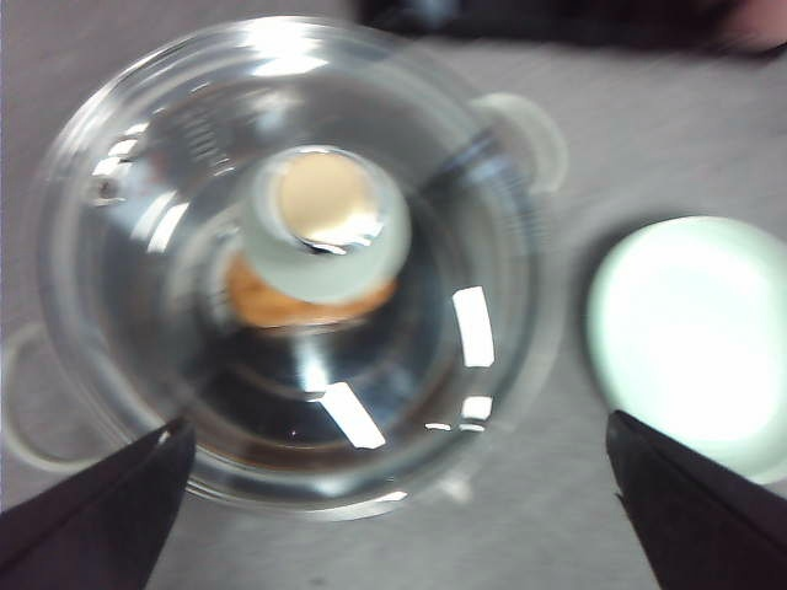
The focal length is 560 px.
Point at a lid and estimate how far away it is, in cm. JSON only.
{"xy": [290, 248], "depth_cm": 22.0}
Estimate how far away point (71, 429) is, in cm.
36.0
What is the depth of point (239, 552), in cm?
35.8
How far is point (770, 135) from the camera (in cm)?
51.5
